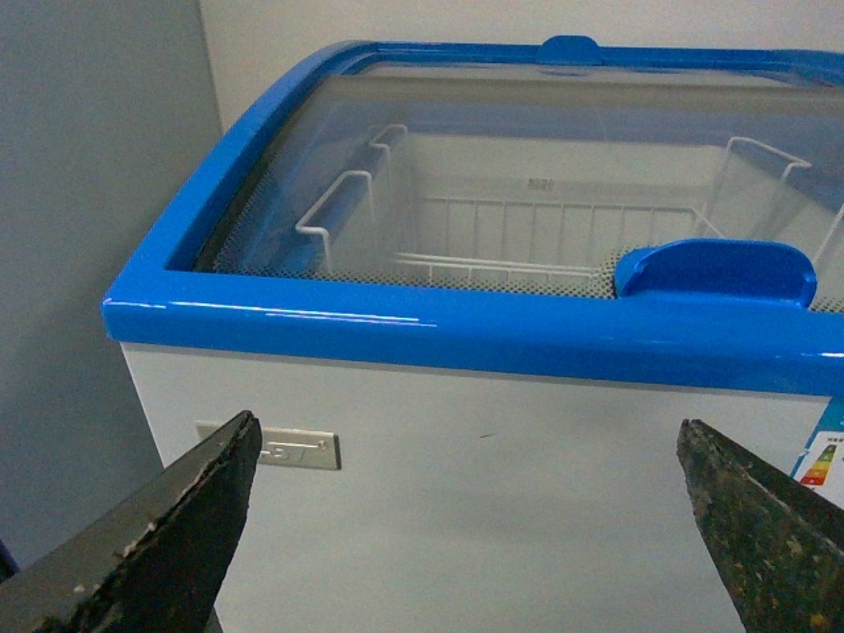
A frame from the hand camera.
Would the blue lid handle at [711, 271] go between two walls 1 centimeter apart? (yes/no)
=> no
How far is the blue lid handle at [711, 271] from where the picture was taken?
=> roughly 0.225 meters
